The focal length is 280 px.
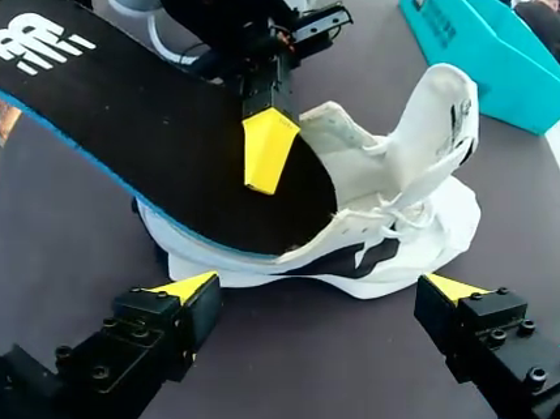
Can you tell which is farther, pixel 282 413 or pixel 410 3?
pixel 410 3

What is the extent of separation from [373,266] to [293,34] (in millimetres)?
167

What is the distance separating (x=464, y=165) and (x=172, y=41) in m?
0.445

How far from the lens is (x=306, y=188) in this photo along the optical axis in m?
0.162

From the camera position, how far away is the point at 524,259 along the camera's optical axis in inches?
10.03

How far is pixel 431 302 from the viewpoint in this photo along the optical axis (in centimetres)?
9.1

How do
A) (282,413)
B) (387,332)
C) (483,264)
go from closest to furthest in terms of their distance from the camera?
(282,413) → (387,332) → (483,264)

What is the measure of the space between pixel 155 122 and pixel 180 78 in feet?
0.091

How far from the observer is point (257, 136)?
0.131 meters

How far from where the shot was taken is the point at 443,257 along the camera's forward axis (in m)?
0.199

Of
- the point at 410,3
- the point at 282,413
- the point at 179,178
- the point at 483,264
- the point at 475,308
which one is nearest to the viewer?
the point at 475,308

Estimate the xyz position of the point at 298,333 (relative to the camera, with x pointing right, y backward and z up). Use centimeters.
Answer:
(1.2, -20.9, -10.2)

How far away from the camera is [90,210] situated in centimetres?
22.2

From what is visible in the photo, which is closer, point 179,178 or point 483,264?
point 179,178

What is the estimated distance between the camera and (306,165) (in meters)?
0.165

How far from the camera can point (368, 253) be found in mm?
175

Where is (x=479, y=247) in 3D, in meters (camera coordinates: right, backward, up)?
(0.227, -0.255, -0.051)

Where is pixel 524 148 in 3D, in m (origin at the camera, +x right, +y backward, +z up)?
(0.436, -0.341, 0.099)

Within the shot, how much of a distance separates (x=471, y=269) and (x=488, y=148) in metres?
0.209

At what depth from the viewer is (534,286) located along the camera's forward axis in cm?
24.0

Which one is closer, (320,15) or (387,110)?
(320,15)

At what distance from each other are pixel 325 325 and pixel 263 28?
22.4cm

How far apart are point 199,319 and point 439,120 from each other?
0.143 metres
